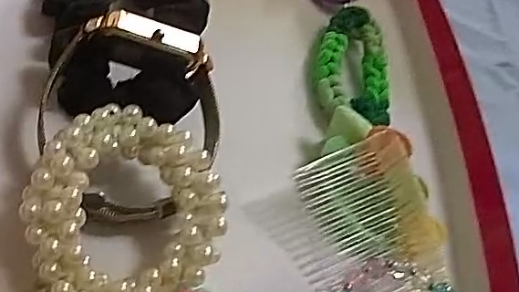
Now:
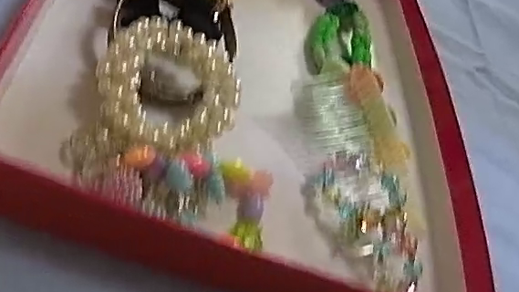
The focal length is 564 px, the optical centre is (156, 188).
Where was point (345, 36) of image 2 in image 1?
[354, 56]
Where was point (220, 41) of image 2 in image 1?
[195, 112]
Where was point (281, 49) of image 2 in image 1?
[274, 84]
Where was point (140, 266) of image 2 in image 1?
out of view
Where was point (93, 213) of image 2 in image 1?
out of view
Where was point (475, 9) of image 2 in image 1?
out of view
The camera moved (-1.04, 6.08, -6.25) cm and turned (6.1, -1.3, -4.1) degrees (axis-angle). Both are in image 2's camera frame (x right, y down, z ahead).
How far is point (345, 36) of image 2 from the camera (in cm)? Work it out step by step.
Same point in image 1: (354, 56)
Lens distortion: too large to triangulate
Depth by eye ≈ 30.6 cm
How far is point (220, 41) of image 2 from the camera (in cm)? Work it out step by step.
Same point in image 1: (195, 112)
Lens distortion: small
Without the rotation = (195, 112) rotated by (-6.1, 1.3, 4.1) degrees = (211, 176)
Disparity in y = 176 - 41 = 135 px
Pixels from centre = 176 - 188 = -12 px
Depth = (focal length * move down - pixels from centre * move ahead) / disparity = (564 * 6.08 - (-12) * (-6.25)) / 135 = (3429.12 - 75) / 135 = 3354.12 / 135 = 24.8 cm
